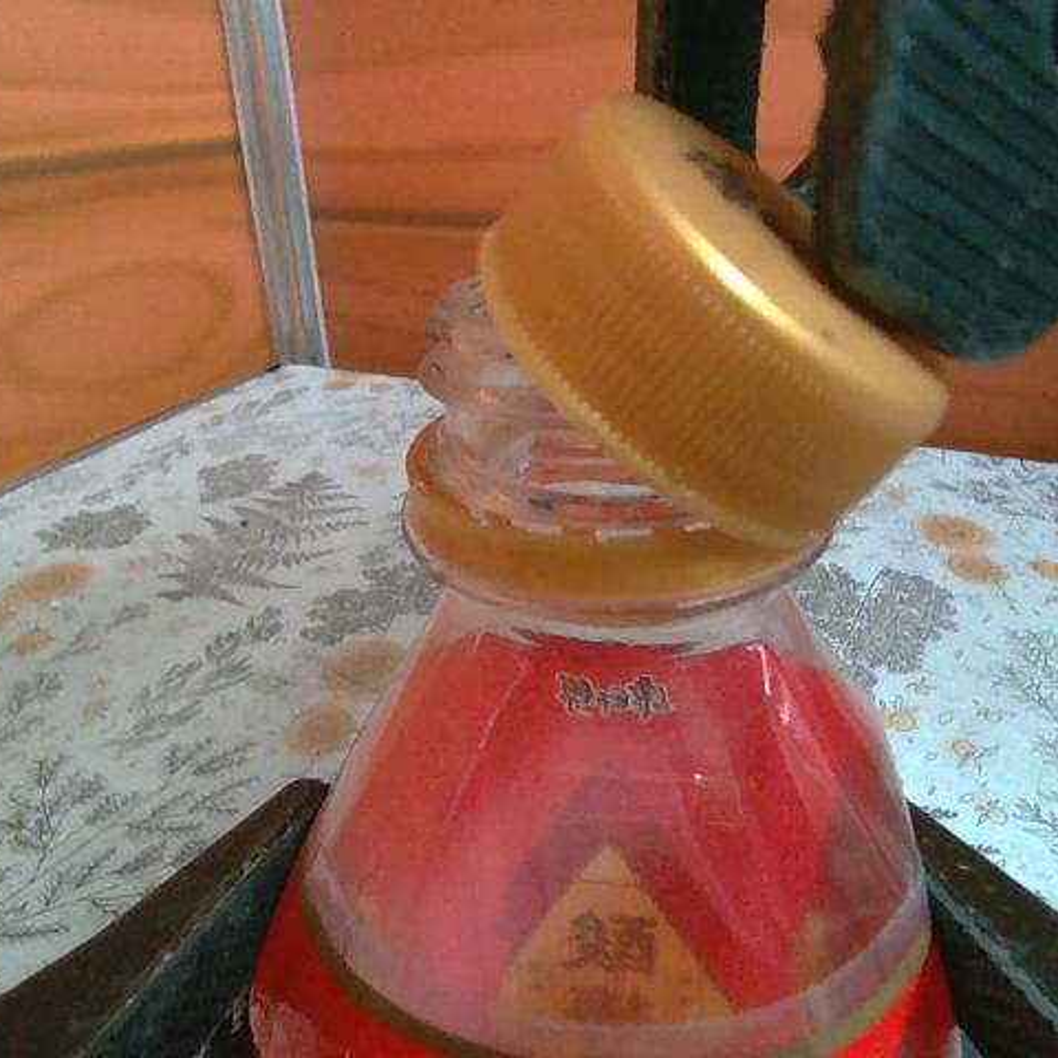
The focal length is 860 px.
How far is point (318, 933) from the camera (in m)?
0.07
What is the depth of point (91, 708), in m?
0.35
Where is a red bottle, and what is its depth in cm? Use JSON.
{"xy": [611, 838], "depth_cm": 6.8}
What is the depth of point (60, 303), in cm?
61.1
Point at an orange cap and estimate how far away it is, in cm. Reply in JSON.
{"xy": [710, 320], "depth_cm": 5.0}
